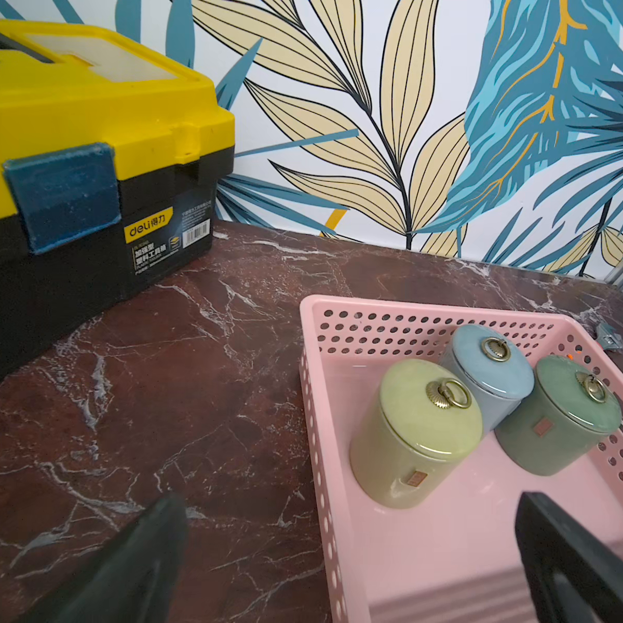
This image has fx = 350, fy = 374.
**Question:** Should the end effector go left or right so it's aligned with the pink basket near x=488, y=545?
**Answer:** Right

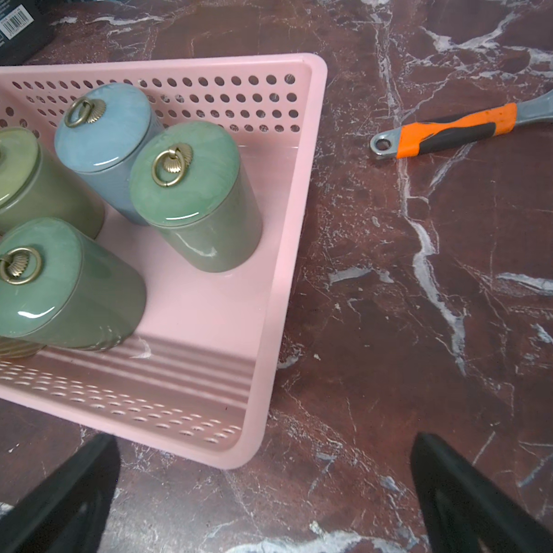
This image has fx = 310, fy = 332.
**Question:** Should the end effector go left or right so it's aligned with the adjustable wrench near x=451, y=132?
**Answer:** Right

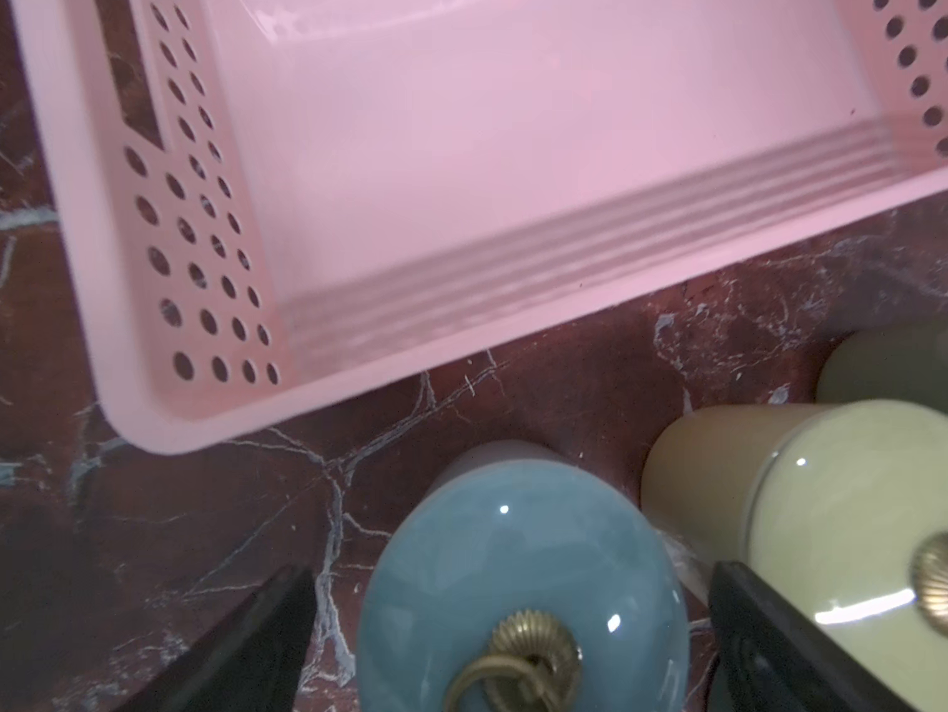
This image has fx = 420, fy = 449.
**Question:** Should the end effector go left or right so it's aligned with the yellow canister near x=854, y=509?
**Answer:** Right

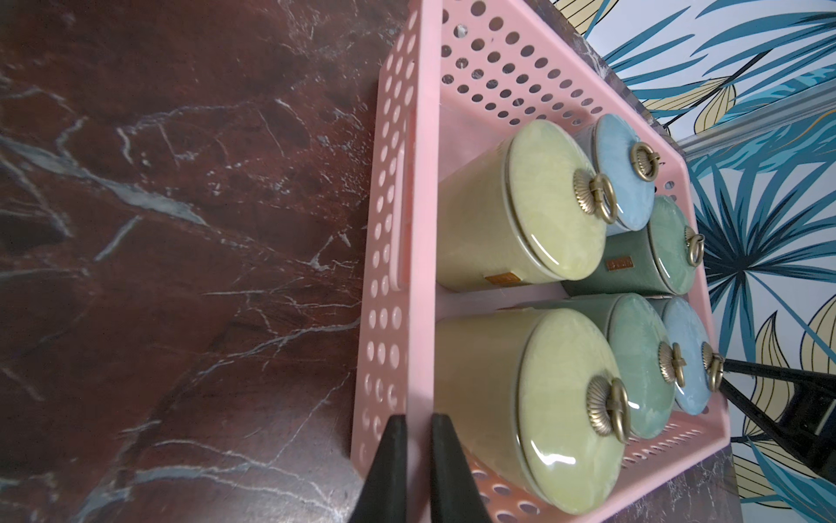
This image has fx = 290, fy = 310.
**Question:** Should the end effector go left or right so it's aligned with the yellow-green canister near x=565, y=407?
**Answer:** Right

